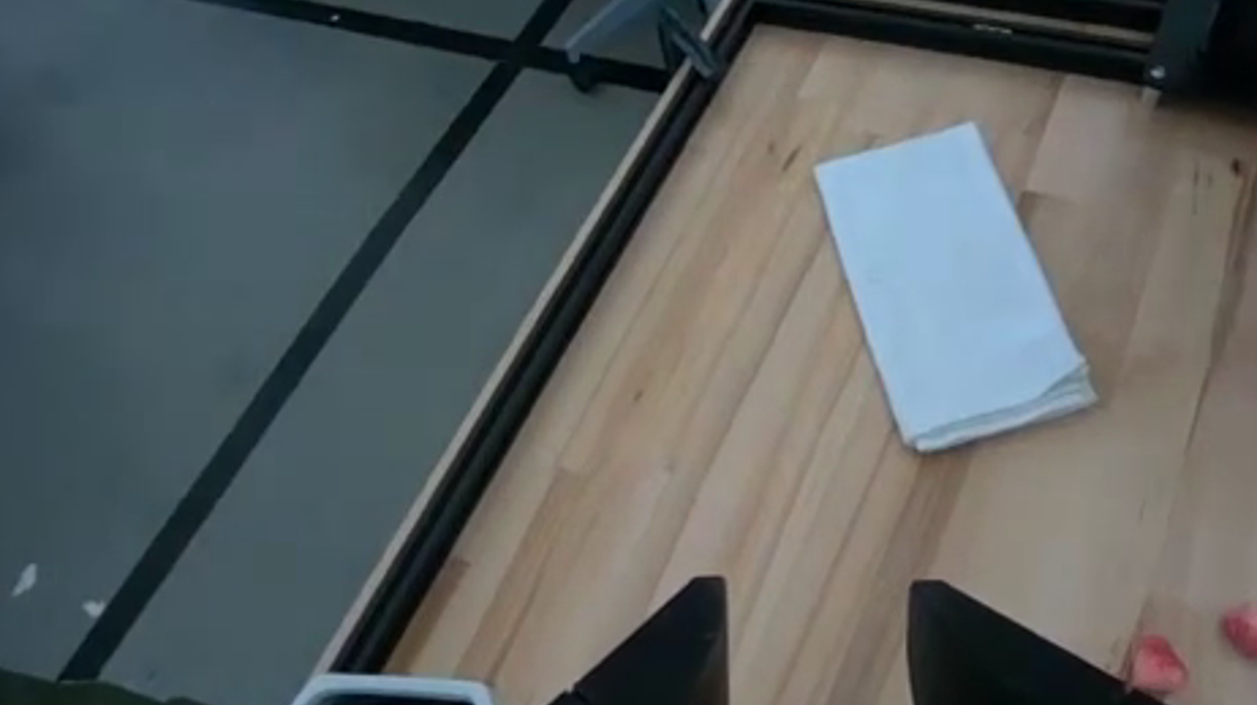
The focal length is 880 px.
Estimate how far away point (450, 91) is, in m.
2.029
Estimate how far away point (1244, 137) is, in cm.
59.2
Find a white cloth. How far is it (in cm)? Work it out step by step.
Pixel: (983, 368)
Edge pixels: (861, 315), (1034, 258)
Size in the image = sqrt((1034 - 861)**2 + (315 - 258)**2) = 182 px
Actual size ~ 11.6 cm
Depth = focal length * actual size / size in the image = 880 * 11.6 / 182 = 56.1 cm
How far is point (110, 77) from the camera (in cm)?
223.0
